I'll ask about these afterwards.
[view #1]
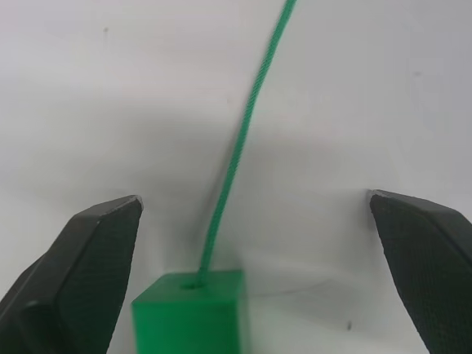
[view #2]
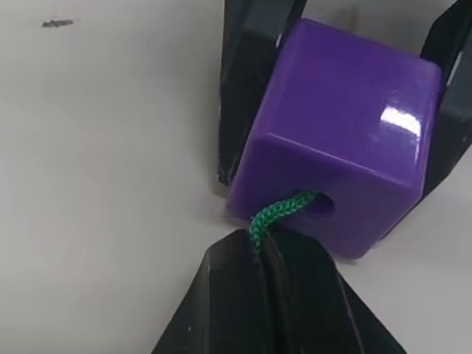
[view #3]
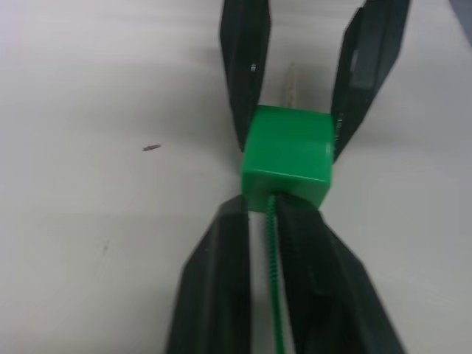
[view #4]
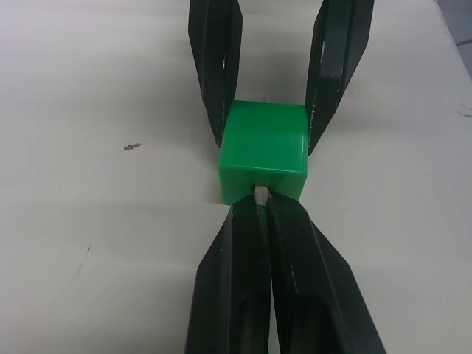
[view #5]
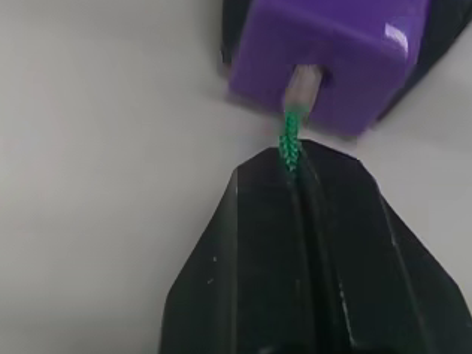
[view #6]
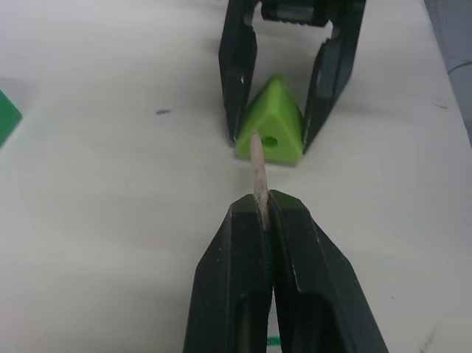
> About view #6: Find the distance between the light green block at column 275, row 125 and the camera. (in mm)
129
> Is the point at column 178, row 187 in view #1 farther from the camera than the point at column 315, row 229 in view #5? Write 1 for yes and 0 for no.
1
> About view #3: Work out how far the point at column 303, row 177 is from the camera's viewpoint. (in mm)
89
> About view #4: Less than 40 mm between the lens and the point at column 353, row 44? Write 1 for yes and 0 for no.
0
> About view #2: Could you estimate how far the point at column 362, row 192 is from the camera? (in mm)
86
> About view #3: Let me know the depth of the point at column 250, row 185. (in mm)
97
